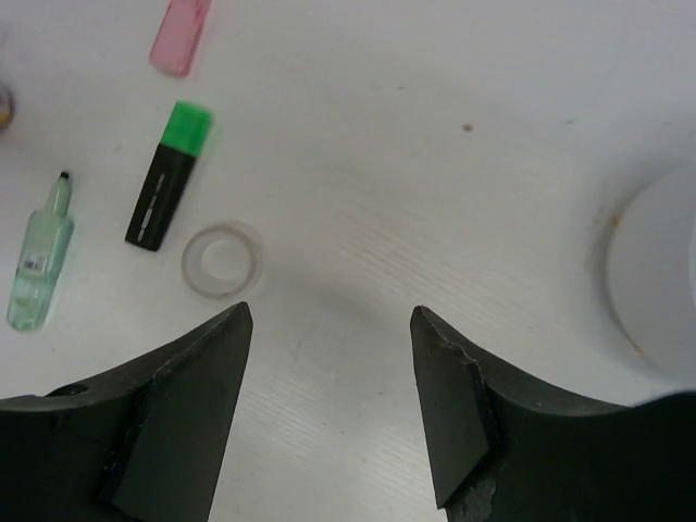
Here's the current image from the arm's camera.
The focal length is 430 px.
Question: Check whether the point at x=465, y=458 lies at a greater depth than the point at x=609, y=176. (yes/no)
Answer: No.

Question: Give me the direct distance from the point at x=213, y=270 to the point at x=295, y=420. Tell me briefly.
Answer: Somewhere around 12.0 cm.

Question: How far is the point at x=389, y=371 from me, looking through this camera? Tell me briefly.
Answer: It's roughly 29.8 cm from the lens.

Question: Please estimate how far the point at x=51, y=32 lies from the point at x=389, y=371. Tell me briefly.
Answer: Just about 34.9 cm.

Question: Depth of the point at x=171, y=252 from the viewer? Tell me briefly.
Answer: Around 30.3 cm.

Question: What's the distance to the point at x=51, y=32 from the camera position? Tell me briefly.
Answer: Looks like 31.0 cm.

Question: What's the camera depth reading for the point at x=213, y=270? Tell me briefly.
Answer: Roughly 30.2 cm.

